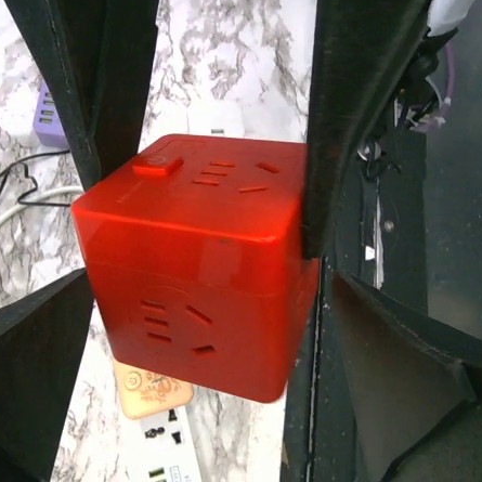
Give the depth of the red cube relative to the camera. -> 109 mm
